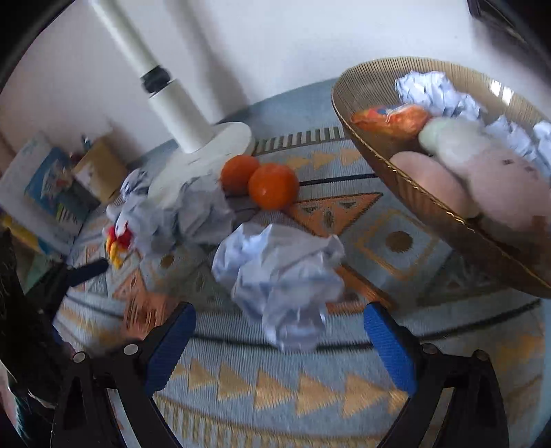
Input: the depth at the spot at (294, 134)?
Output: 223 mm.
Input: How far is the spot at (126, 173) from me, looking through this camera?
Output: 346 mm.
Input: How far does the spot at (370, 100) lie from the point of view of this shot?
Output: 142 mm.
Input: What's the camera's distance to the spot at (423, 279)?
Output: 109 mm.
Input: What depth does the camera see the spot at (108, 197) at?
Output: 326 mm.
